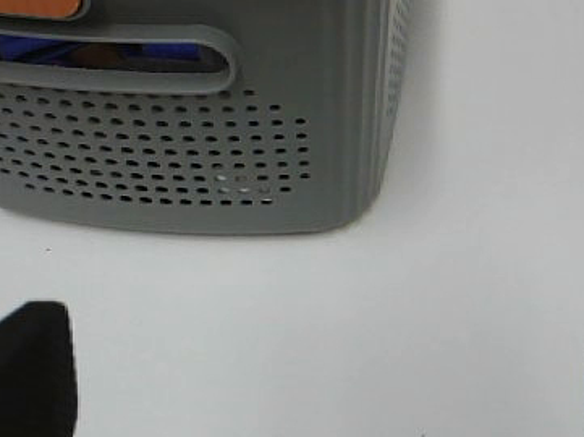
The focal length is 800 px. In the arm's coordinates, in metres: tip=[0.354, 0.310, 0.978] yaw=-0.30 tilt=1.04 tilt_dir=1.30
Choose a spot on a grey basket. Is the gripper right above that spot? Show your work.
Grey basket: at (175, 149)
Spot straight below the gripper: below the image
Gap right in the image ~ -0.079 m
Gap up in the image ~ 0.183 m
Image right, in the arm's axes = (cos(yaw), sin(yaw)) = (cos(-0.30), sin(-0.30)) = (0.955, -0.296)
Image up, in the arm's axes = (-sin(yaw), cos(yaw)) = (0.296, 0.955)
Move = gap right * image right + gap up * image up = -0.079 * (0.955, -0.296) + 0.183 * (0.296, 0.955) = (-0.021, 0.198) m
Target = tip + move = (0.354, 0.310) + (-0.021, 0.198) = (0.333, 0.508) m
Length of the move = sqrt((-0.021)**2 + 0.198**2) = 0.199 m
Lined up (within 0.02 m)? 0.199 >= 0.02, so no
